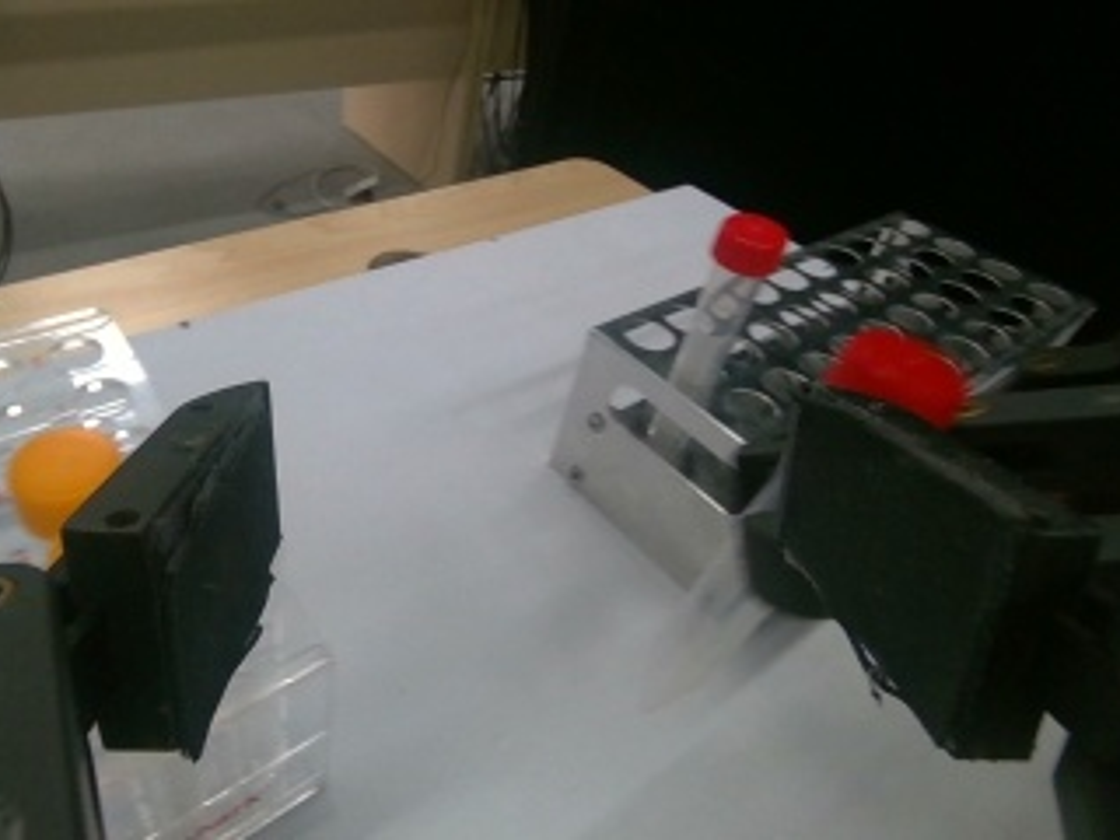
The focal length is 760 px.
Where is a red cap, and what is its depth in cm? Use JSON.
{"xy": [754, 236], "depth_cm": 22.9}
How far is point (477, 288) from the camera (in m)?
0.433
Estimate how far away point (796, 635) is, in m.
0.285
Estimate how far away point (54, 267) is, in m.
1.582
